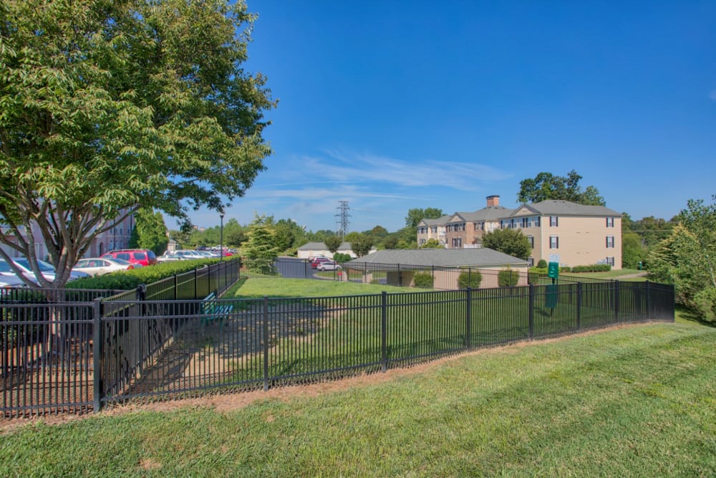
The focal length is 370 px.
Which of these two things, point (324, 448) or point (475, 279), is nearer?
point (324, 448)

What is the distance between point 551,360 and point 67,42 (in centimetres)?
980

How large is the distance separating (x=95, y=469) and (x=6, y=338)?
2.35 meters

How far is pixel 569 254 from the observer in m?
47.2

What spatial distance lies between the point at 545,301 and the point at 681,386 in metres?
3.44

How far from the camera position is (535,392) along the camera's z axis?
516 centimetres

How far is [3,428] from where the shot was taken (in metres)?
4.12

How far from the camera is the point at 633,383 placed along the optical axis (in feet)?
18.1

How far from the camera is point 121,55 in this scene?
6.26 meters

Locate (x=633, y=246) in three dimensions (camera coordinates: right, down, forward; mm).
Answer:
(41044, 1174, 54719)

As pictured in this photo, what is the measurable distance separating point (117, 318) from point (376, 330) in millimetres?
3799

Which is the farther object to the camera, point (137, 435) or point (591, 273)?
point (591, 273)

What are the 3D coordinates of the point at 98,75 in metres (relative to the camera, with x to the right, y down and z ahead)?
(-4.08, -2.57, 5.77)

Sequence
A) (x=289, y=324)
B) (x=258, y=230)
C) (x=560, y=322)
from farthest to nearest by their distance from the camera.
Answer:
1. (x=258, y=230)
2. (x=560, y=322)
3. (x=289, y=324)

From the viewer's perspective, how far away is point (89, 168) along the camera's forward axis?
6.24 m

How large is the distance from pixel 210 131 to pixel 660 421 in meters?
7.84

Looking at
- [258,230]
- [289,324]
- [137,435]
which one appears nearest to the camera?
[137,435]

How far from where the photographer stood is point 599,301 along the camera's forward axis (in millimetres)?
9922

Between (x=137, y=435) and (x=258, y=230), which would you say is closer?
(x=137, y=435)

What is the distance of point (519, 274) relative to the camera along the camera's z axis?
63.3 feet

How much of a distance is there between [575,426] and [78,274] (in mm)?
19833

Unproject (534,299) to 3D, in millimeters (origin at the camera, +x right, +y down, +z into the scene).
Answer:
(4031, 1390, 8383)

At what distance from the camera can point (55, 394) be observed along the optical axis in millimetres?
4812
